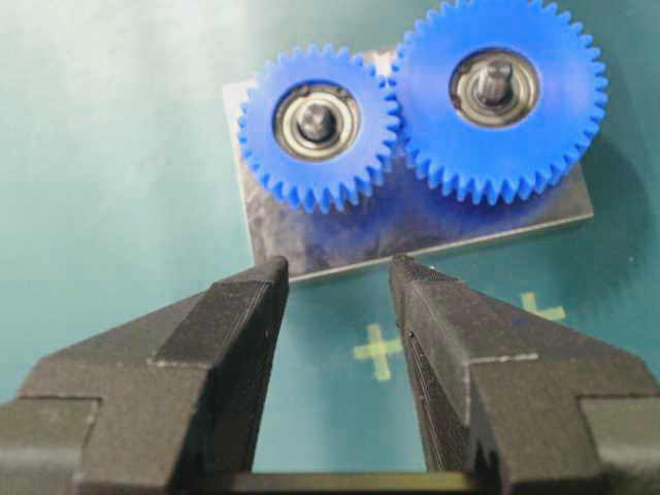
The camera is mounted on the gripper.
(1) Locate a small gear and estimate the distance from the camera (mm).
Solution: (x=317, y=165), 249 millimeters
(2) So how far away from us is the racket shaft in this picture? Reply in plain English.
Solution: I can't spot any racket shaft.
(3) At what distance from the camera does the point at (x=211, y=149) appear? Reply in plain English.
Solution: From the viewpoint of this photo, the point at (x=211, y=149) is 330 millimeters away.
(4) Give me the range from the camera to the point at (x=342, y=394). Reply in plain English.
Solution: The camera is separated from the point at (x=342, y=394) by 300 millimeters.
